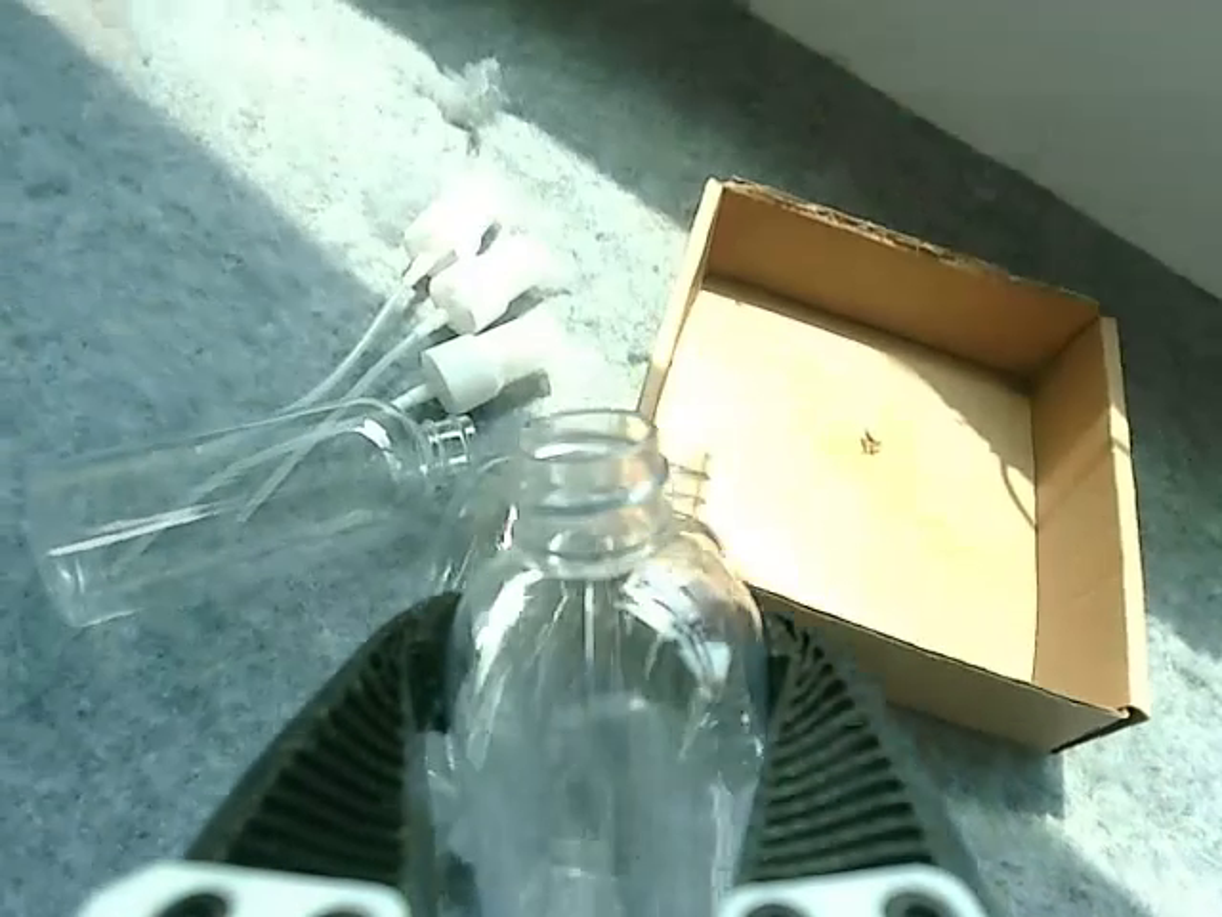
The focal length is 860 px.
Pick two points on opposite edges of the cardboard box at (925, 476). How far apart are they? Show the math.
Real size ≈ 15.5 cm
Edge pixels: (647, 386), (1137, 545)
Size in pixels = sqrt((1137 - 647)^2 + (545 - 386)^2) = 515 px
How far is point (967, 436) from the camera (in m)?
0.323
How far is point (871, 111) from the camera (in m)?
0.422
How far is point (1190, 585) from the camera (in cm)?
30.8
